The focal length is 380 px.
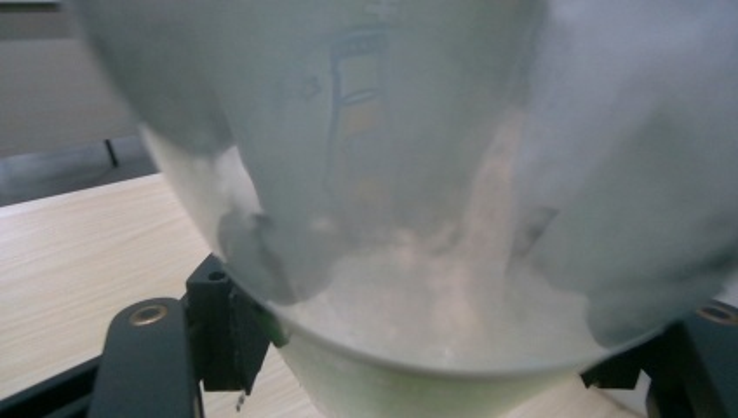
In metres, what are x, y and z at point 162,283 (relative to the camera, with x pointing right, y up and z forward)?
(-0.175, -0.062, 0.318)

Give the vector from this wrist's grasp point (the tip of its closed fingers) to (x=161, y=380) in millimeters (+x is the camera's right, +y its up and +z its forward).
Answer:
(-39, -16, -61)

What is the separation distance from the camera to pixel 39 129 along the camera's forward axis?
1.327 m

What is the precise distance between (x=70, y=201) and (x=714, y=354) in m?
0.506

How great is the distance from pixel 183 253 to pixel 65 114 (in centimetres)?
140.7

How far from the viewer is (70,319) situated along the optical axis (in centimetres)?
28.2

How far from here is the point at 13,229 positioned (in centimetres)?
35.9

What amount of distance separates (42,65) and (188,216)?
4.354ft

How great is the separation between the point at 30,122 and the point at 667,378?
1780 mm

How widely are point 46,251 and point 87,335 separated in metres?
0.120

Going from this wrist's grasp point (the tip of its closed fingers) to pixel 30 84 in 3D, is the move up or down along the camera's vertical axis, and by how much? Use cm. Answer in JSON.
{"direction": "up", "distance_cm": 42.4}

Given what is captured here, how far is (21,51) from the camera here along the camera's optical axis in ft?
3.943

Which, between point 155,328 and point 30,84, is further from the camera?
point 30,84

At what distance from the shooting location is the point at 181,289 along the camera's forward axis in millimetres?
313

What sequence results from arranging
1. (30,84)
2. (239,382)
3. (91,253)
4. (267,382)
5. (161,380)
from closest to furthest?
(161,380) → (239,382) → (267,382) → (91,253) → (30,84)

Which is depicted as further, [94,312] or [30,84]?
[30,84]

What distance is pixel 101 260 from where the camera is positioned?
1.096ft

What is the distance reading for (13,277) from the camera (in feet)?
1.020

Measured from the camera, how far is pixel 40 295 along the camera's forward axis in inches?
11.76

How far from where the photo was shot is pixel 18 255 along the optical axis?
0.333 meters

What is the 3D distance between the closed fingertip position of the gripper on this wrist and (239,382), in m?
0.059

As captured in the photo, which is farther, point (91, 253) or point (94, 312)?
point (91, 253)

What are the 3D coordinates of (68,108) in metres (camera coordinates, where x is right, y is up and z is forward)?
(-1.074, 0.359, 1.338)

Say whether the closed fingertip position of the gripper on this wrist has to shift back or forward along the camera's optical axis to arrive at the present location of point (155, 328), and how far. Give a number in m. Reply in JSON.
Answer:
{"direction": "back", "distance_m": 0.052}

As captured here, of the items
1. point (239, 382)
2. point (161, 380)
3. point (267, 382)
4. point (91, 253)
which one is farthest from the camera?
point (91, 253)

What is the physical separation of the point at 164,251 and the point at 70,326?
9.0 cm

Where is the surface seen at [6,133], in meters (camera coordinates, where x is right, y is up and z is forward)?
(-1.244, 0.261, 1.286)
